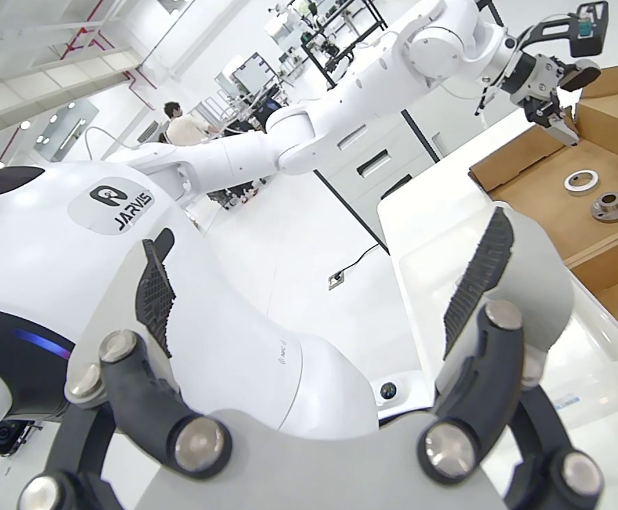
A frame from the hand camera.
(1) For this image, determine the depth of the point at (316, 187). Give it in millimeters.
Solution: 3823
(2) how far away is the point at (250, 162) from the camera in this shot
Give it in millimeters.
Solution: 589
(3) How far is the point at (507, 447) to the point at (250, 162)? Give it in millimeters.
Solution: 557
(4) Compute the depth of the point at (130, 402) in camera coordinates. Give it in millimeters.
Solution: 69
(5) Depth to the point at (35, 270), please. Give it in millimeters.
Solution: 293
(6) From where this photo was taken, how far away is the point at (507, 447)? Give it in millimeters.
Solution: 378
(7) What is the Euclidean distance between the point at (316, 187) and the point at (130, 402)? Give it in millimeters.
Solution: 3838
